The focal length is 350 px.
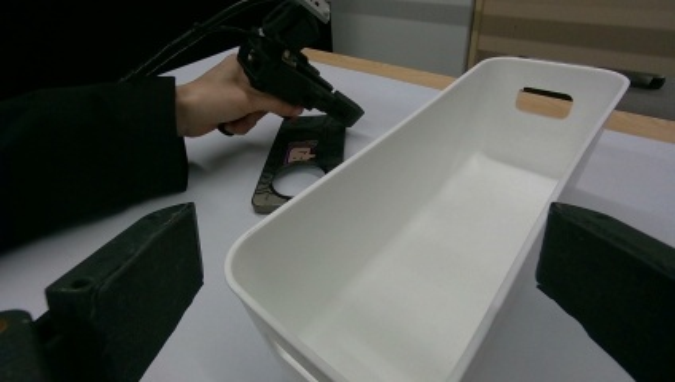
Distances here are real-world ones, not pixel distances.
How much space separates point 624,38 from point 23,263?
1558 millimetres

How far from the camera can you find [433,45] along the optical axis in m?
1.536

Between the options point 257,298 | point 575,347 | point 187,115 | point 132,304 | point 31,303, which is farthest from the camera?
point 187,115

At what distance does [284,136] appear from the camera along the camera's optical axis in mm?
385

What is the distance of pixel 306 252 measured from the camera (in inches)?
7.27

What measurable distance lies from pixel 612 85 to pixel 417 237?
6.76 inches

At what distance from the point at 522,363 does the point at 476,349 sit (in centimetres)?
11.1

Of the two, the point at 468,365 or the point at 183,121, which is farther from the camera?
the point at 183,121

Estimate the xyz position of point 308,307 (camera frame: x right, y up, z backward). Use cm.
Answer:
(-1.7, -7.0, -20.6)

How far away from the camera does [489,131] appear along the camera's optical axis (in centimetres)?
31.4

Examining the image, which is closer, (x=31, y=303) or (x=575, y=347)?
(x=575, y=347)

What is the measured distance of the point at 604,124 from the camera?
20.5 cm

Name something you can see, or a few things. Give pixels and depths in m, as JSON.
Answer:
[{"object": "plate", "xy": [298, 159], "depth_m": 0.344}, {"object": "bin", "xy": [446, 231], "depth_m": 0.264}]

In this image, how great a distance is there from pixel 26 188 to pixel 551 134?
0.426 metres

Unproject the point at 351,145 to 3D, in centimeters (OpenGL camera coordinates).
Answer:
(1.6, 4.9, -38.0)

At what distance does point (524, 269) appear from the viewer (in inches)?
5.24

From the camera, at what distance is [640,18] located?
3.507 ft

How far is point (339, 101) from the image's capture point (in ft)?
1.180
